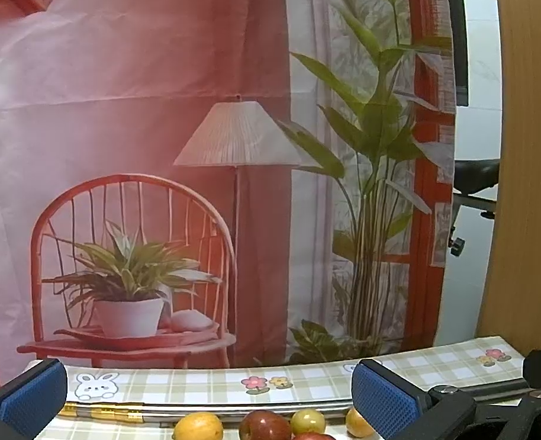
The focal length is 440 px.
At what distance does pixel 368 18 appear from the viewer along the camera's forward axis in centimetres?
82.7

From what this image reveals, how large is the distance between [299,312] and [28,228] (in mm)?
584

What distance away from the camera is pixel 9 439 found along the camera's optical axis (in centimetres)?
6.6

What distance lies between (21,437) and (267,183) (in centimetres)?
79.4

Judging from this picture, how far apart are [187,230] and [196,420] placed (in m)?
0.411

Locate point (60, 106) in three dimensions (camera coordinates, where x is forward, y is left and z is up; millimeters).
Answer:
(729, 377, 217)

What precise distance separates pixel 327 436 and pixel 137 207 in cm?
53.7

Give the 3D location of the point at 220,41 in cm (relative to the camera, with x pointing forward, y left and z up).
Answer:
(77.4, 8.4, 33.4)

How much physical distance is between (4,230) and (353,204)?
70.1 cm

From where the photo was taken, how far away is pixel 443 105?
2.963ft

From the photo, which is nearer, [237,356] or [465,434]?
[465,434]

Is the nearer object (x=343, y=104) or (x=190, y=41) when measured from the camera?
(x=190, y=41)

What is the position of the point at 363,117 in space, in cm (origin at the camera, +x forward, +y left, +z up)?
(86.9, -19.2, 20.8)

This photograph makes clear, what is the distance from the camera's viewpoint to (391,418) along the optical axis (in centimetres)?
11.0

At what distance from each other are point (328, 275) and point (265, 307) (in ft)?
0.490

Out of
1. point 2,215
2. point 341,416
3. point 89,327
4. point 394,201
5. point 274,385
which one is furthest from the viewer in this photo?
point 394,201

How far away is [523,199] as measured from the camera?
75.7 cm

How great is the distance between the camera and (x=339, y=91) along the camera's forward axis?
84.5 centimetres

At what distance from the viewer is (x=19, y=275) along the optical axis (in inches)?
30.32

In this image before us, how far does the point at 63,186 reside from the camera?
759mm

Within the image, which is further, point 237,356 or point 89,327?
point 237,356

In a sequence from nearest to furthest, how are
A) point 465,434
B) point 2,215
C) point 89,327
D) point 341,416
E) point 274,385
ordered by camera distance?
point 465,434 < point 341,416 < point 274,385 < point 2,215 < point 89,327

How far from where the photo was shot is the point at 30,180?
740mm
